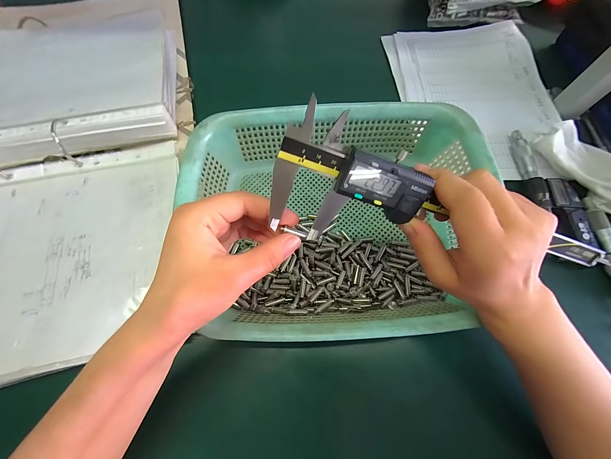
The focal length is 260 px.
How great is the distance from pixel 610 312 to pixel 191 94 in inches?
23.38

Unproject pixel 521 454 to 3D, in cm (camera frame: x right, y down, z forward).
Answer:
(19.9, 20.8, 24.4)

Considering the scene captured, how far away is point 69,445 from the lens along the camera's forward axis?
16.5 centimetres

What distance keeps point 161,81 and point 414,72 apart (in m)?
0.371

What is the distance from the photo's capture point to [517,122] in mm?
370

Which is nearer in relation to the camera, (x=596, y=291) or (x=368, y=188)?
(x=368, y=188)

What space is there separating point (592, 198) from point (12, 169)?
70.5 centimetres

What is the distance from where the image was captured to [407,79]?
41.0cm

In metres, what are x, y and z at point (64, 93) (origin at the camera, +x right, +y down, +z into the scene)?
(-0.311, -0.176, 0.341)

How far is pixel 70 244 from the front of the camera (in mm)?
296

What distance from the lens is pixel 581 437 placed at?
0.199 meters

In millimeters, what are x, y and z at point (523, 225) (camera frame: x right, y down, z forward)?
(128, -3, 154)

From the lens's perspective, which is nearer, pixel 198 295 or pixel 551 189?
pixel 198 295

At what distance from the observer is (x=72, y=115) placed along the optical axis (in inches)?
12.61

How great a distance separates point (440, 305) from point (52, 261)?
1.349 feet

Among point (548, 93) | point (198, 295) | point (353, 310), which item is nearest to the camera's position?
point (198, 295)

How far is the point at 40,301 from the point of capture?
27.0cm

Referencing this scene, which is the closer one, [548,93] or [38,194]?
[38,194]

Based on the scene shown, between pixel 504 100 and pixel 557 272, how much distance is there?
252 mm

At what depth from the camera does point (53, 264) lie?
0.943 ft

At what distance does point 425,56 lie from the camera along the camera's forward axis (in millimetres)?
425

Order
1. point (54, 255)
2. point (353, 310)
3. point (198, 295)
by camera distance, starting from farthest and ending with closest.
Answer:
point (54, 255), point (353, 310), point (198, 295)

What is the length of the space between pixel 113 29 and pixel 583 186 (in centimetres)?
67.0
